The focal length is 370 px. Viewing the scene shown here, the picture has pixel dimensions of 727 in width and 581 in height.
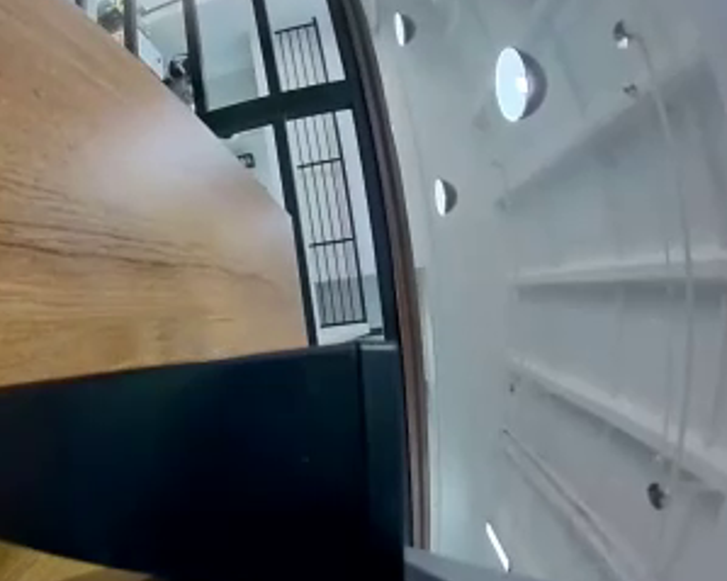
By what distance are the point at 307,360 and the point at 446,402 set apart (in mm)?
6076

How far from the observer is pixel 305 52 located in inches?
213.60

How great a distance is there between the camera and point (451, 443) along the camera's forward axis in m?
5.792

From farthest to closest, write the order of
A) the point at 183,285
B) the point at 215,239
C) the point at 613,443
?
the point at 613,443 → the point at 215,239 → the point at 183,285

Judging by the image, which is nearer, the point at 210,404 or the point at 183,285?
the point at 210,404

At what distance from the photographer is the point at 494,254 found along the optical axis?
5.292m

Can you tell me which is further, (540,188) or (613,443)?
(540,188)

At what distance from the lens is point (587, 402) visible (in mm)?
3723

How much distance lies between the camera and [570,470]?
3.937m

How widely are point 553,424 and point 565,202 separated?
2628 millimetres

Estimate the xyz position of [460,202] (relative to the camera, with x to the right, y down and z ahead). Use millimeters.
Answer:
(1356, -1221, 5278)

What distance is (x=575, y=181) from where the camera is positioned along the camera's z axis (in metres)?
3.781

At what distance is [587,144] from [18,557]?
4.369 metres

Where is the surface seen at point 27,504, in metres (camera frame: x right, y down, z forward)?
(-0.074, 0.046, 0.051)

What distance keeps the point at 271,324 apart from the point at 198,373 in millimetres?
400

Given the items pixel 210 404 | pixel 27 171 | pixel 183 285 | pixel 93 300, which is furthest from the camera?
pixel 183 285

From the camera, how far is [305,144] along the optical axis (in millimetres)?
5445

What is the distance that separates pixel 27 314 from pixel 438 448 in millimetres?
6481

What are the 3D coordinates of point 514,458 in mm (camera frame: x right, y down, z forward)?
(2272, 2317, 4982)

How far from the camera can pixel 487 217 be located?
17.125 feet

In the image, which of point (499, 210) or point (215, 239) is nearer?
point (215, 239)

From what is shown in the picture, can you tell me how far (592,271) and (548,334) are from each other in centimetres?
121.2

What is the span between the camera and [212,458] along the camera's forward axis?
56 mm
